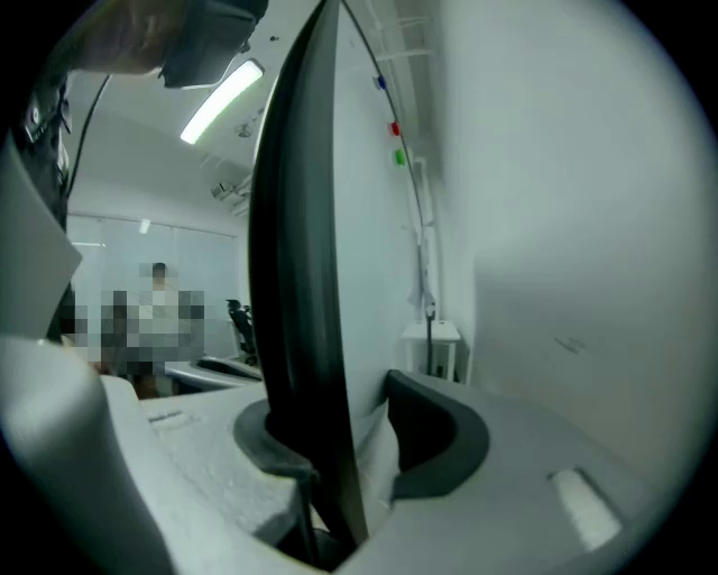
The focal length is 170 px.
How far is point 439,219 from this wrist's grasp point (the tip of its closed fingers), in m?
2.284

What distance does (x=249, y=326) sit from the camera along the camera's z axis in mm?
2145

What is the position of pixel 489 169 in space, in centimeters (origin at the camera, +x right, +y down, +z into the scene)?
(65.1, -60.9, 64.5)

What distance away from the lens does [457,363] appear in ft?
5.834

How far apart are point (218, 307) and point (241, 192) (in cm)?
204.5

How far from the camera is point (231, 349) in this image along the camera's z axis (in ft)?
8.443

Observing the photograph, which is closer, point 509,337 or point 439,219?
point 509,337

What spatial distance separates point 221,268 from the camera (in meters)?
2.514

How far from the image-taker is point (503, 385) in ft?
2.057

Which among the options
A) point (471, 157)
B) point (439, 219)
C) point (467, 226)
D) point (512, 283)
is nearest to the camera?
point (512, 283)

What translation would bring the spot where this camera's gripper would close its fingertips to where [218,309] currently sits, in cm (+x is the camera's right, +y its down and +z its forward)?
(-253.0, 33.6, 232.0)

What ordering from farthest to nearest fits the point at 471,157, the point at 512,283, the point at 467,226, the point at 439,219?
the point at 439,219
the point at 467,226
the point at 471,157
the point at 512,283

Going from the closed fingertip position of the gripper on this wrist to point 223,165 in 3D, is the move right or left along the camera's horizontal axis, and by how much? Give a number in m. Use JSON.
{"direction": "left", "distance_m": 2.379}

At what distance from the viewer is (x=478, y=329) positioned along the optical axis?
3.558 feet

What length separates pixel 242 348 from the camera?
219.6 cm

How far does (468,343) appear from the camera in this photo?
4.441ft

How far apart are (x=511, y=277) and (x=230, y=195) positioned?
386.3cm

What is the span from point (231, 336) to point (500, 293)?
375.8 centimetres

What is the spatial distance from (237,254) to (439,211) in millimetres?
3513

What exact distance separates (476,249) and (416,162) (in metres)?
1.680

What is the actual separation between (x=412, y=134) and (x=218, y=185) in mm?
3180

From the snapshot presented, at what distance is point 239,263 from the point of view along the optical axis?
2844mm

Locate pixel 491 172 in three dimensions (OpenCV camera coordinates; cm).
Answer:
(65.0, -58.0, 63.5)

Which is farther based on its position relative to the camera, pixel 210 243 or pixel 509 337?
pixel 210 243

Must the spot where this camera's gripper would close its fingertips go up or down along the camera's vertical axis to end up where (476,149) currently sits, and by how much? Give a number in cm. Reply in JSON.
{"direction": "up", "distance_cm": 86.9}

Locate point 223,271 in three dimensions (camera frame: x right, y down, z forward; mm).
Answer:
(-2521, -290, 2557)
